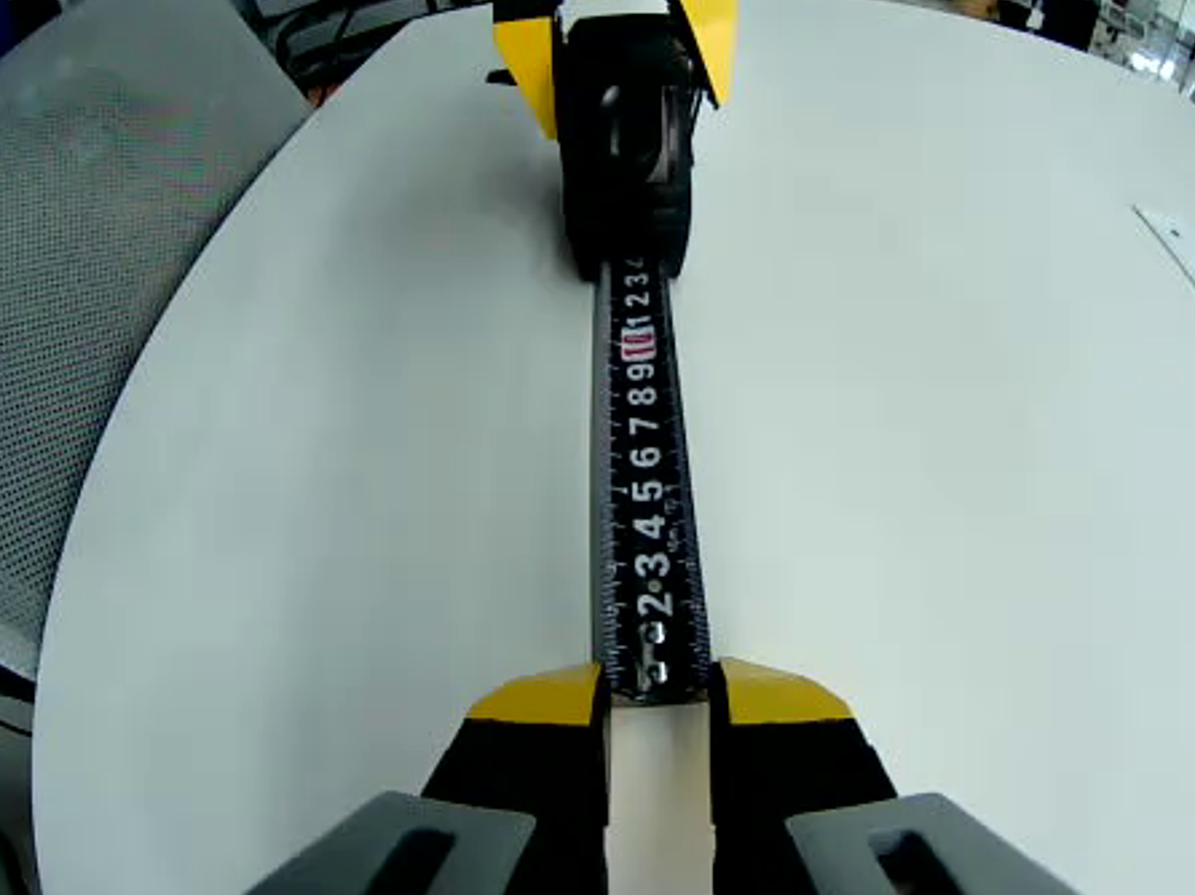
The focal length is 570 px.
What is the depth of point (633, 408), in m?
0.151
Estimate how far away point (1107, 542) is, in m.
0.131
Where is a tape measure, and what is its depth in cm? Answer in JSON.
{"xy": [655, 633], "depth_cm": 11.4}
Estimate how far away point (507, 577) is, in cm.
13.9
